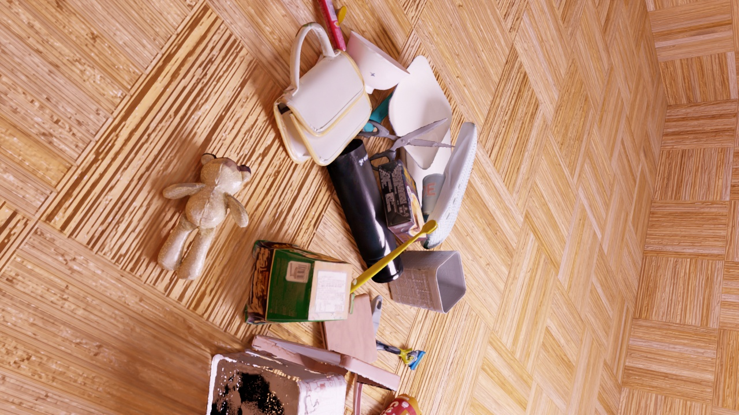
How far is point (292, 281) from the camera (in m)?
0.679
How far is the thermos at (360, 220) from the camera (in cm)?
87.7
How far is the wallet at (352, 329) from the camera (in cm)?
85.0
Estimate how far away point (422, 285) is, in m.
0.917
